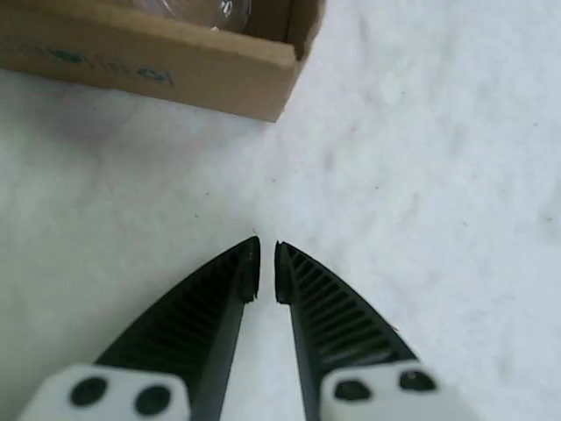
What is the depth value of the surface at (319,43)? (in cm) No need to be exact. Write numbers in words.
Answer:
seventeen centimetres
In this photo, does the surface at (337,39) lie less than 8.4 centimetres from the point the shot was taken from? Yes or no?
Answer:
no
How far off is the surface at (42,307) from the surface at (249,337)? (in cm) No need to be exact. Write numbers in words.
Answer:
eight centimetres
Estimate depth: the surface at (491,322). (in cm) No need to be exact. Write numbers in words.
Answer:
seventeen centimetres
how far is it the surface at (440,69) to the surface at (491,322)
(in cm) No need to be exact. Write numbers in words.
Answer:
eleven centimetres
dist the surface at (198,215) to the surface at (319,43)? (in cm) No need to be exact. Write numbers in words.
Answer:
nine centimetres
